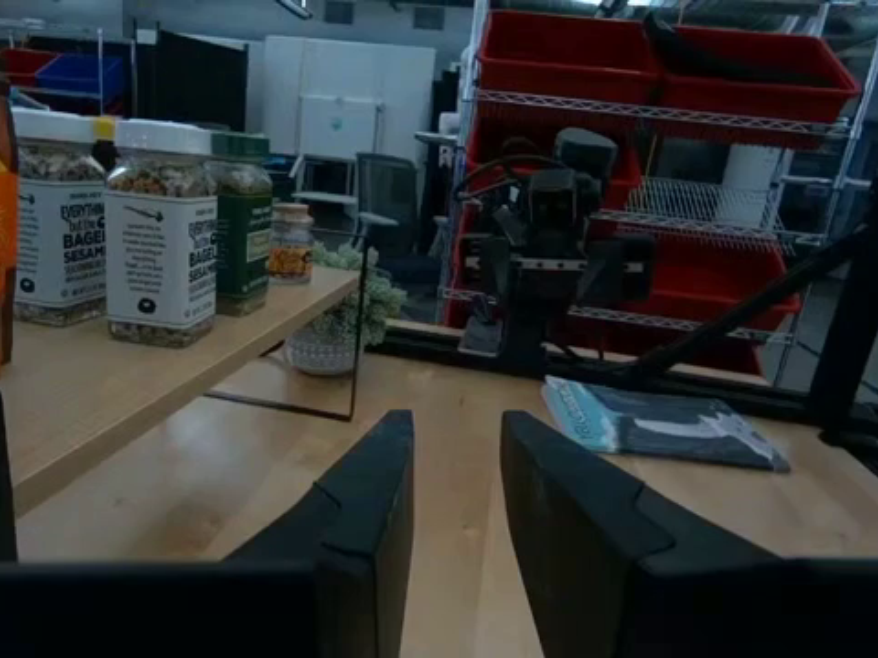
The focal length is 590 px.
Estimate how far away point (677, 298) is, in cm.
204.7
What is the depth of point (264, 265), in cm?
37.2
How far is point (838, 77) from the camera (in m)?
1.85
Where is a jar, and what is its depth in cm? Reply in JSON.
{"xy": [163, 191], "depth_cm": 27.1}
